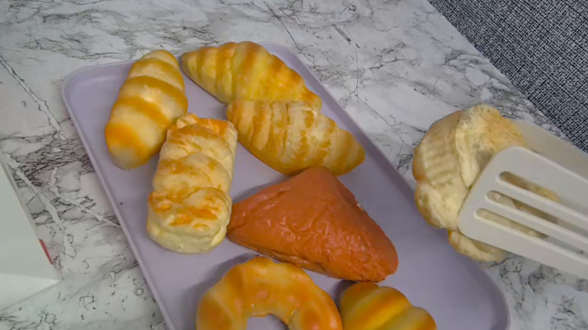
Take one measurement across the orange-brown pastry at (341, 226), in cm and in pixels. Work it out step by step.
True size ≈ 12.3 cm
Edges: (251, 196), (392, 243)
Size in the image = √((392 − 251)² + (243 − 196)²) = 149 px
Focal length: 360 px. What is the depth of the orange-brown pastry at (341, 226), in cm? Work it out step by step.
Distance from the camera = focal length × true size / size in the image = 360 × 12.3 / 149 = 29.7 cm
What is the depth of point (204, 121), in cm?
30.5
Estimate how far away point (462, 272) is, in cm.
34.4
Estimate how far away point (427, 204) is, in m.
0.207
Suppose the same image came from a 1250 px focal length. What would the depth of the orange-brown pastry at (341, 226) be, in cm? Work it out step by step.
Distance from the camera = focal length × true size / size in the image = 1250 × 12.3 / 149 = 103.2 cm
